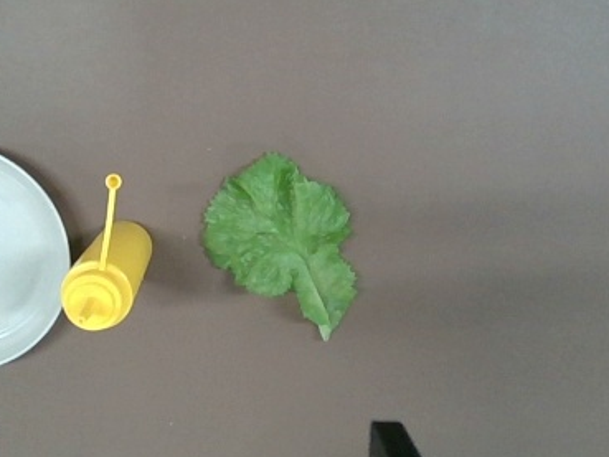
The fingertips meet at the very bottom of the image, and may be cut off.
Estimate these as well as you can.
fingertips to the lettuce leaf - 15 in.
fingertips to the yellow squeeze bottle - 10 in.
